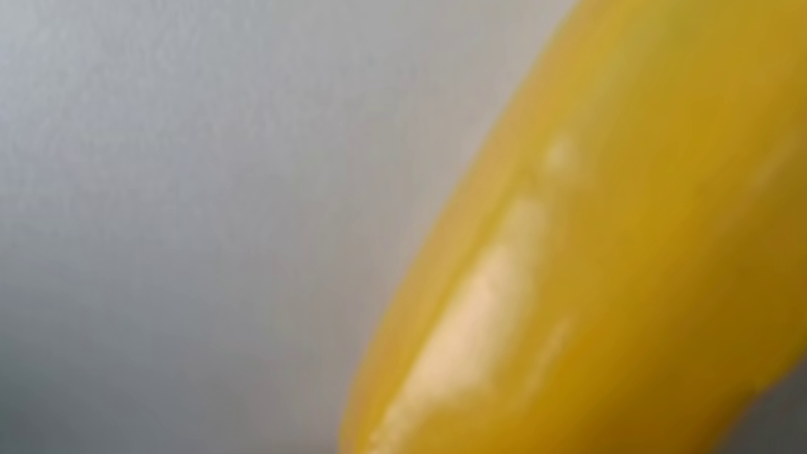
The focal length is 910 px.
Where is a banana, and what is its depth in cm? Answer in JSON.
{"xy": [635, 258], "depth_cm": 8.2}
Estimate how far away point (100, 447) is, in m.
0.137
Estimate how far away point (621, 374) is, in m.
0.085
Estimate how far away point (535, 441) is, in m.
0.089
